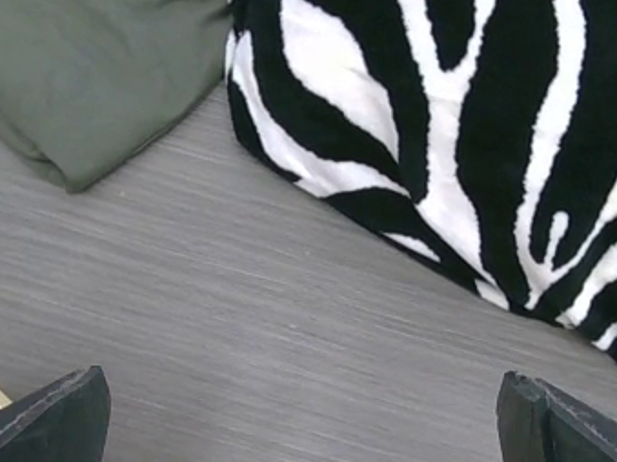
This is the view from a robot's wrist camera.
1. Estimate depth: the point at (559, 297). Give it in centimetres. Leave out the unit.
49.6
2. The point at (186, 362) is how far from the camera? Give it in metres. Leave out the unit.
0.509
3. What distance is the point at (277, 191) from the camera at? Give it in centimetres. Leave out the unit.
58.9
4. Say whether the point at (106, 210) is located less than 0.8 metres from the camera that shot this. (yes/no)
yes
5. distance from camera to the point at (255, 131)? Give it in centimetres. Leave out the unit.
58.3
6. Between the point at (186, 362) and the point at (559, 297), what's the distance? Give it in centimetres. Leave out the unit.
26.9
